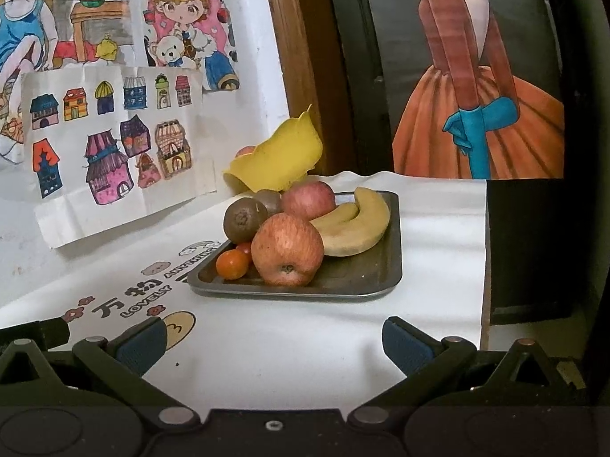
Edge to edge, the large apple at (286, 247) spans 0.061 m.
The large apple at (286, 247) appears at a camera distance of 0.273 m.
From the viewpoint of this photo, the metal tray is 0.302 m away.
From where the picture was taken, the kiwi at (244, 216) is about 0.367 m away.
